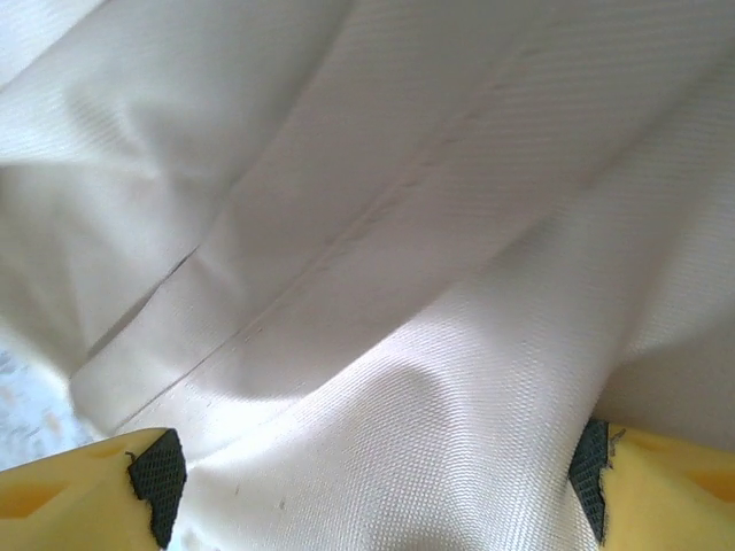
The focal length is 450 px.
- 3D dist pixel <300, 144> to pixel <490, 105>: 4 cm
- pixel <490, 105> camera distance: 8 cm
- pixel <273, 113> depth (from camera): 10 cm
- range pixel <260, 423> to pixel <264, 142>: 8 cm
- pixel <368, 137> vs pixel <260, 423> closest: pixel <368, 137>
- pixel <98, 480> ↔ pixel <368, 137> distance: 8 cm
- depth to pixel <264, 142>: 11 cm
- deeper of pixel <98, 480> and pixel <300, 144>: pixel <300, 144>
